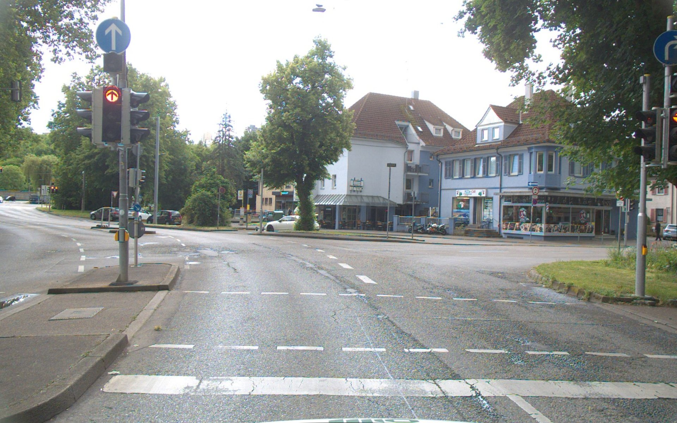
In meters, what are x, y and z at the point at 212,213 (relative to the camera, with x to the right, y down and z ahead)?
(-10.13, 0.40, 43.75)

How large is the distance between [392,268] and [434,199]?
46.7 metres

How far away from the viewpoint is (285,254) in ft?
64.4

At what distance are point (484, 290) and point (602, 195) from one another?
6376 mm

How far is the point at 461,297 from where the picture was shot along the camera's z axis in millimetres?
10543

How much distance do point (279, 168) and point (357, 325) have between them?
31.0m

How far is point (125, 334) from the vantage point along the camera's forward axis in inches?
259

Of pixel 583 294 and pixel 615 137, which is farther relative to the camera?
pixel 615 137

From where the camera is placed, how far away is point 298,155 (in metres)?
37.0

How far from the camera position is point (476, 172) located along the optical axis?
50.7 meters

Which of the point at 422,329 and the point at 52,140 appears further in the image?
the point at 52,140

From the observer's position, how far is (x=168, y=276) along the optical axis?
1152 cm

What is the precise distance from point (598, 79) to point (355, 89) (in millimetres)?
25667

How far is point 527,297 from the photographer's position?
36.2 feet

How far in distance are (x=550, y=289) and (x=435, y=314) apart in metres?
4.99

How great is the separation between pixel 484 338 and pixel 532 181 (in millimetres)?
36693

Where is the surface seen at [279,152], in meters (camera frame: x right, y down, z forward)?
(-4.30, -3.55, 38.21)

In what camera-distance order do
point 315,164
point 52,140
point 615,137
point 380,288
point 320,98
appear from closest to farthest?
point 380,288, point 615,137, point 320,98, point 315,164, point 52,140

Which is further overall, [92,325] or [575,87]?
[575,87]

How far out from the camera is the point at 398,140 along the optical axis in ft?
192

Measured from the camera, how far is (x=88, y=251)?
19.2 m

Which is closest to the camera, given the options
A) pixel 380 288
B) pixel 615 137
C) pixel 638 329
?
pixel 638 329

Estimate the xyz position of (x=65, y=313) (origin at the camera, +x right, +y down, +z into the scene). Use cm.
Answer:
(-385, 140, 788)
